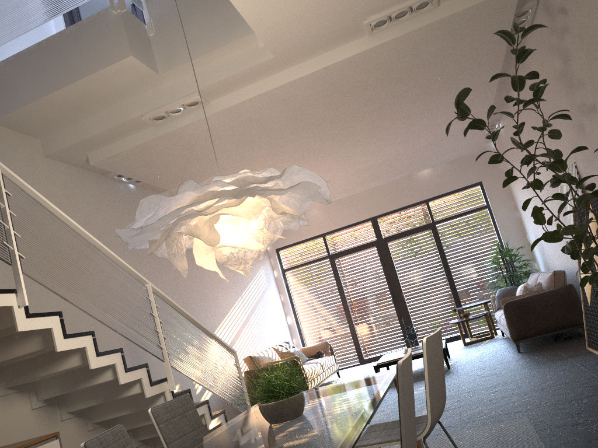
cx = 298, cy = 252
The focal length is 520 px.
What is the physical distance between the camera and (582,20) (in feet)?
13.8

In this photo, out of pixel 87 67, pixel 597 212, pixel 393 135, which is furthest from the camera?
pixel 393 135

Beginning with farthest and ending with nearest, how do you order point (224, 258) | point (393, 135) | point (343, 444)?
point (393, 135), point (224, 258), point (343, 444)

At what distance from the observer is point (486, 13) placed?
15.6 feet

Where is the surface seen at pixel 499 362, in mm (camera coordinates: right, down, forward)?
(2552, 1403, 6579)

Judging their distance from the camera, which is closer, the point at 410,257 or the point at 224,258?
the point at 224,258

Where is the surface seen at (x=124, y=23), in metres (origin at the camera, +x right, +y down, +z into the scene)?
(-1.52, -1.99, 4.49)

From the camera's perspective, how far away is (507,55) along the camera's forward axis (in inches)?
243

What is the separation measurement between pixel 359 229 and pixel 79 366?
789cm

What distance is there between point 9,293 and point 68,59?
2.39 m

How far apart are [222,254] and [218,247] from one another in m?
0.20

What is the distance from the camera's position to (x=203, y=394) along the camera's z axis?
6969 millimetres

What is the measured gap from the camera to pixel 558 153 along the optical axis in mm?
4229

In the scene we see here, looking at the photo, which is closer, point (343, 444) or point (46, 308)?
point (343, 444)

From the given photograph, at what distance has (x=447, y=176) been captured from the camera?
1048 centimetres

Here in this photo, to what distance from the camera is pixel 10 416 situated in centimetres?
408

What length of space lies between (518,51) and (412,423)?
3.78 metres

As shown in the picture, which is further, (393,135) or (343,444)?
(393,135)

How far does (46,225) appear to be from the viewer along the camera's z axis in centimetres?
374

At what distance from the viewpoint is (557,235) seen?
496cm

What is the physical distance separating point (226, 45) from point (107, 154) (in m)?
1.84

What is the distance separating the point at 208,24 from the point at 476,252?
7464 millimetres

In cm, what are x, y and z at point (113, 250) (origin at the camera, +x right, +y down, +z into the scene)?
(-217, -2, 604)
